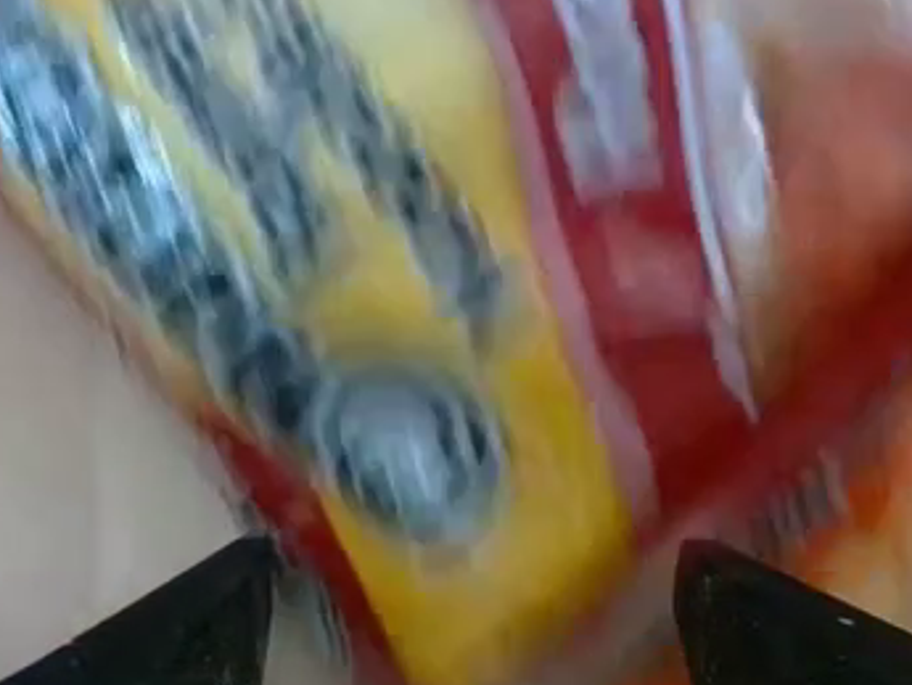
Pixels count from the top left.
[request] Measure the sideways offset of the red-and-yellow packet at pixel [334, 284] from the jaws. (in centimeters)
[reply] Left: 1.6cm
